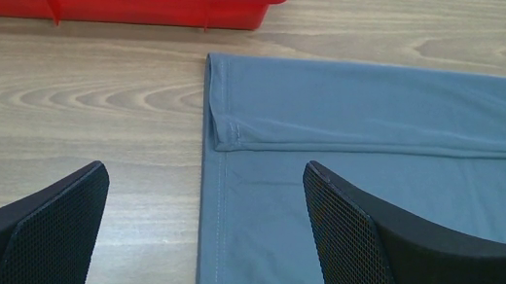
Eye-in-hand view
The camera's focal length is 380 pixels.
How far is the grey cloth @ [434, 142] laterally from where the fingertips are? Right 22.1 cm.
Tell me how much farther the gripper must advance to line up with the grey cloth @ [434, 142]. Approximately 14.6 cm.
